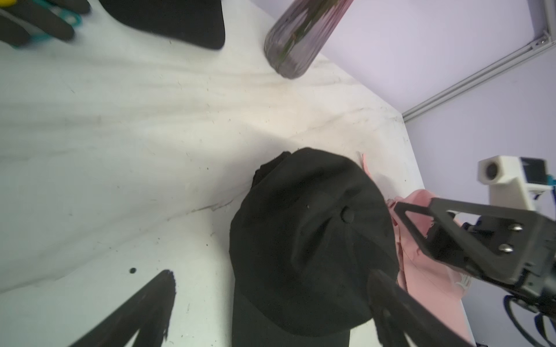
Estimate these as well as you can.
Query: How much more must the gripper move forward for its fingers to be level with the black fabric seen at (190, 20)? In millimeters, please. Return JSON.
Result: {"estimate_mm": 301}
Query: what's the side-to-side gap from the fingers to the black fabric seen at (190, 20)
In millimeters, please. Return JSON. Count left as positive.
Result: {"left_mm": 129}
